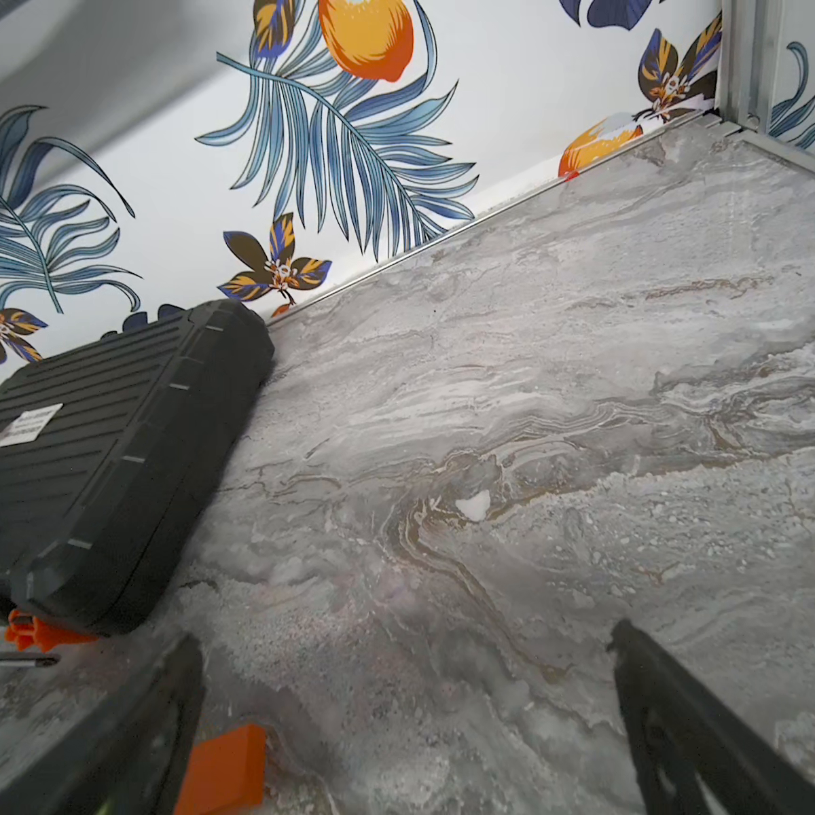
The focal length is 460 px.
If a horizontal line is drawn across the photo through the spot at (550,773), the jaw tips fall above it.
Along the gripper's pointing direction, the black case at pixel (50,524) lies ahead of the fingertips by 16.9 cm.
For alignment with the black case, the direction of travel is left.
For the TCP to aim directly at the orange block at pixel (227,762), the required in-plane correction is 9.0 cm left and 15.5 cm down.
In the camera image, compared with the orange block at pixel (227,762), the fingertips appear higher.
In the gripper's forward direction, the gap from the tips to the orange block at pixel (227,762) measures 5.9 cm.
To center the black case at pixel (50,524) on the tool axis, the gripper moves 24.0 cm left and 11.5 cm down.
